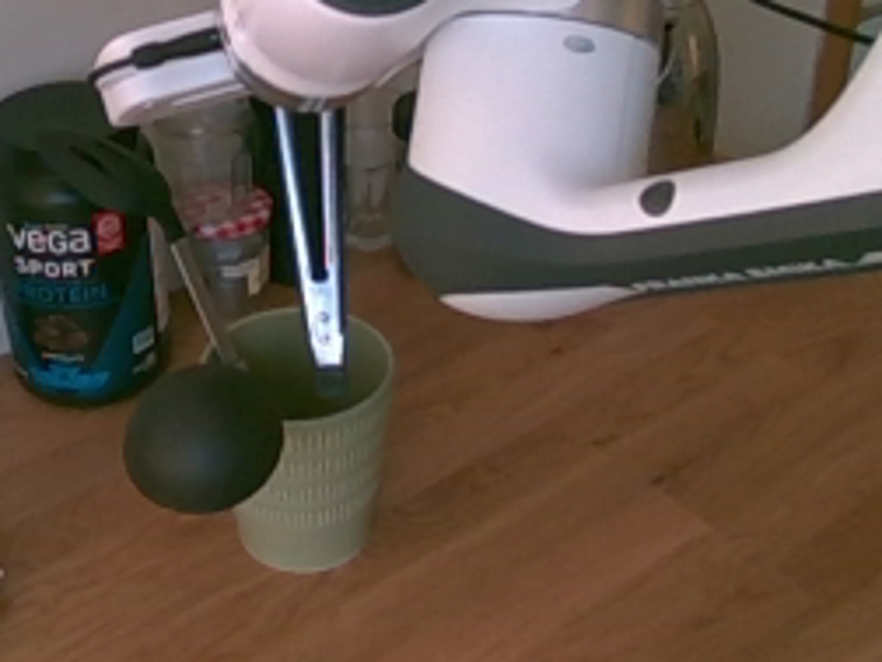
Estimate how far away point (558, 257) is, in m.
0.516
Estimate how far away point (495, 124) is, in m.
0.531
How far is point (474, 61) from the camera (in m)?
0.538
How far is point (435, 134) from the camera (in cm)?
55.0
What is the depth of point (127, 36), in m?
0.653
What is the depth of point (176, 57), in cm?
63.8
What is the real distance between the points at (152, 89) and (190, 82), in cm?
1.8
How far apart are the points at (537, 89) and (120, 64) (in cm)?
20.6
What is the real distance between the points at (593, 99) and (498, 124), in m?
0.037
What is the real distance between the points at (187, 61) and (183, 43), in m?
0.018
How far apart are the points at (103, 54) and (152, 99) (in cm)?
3.5
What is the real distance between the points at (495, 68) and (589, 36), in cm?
3.8
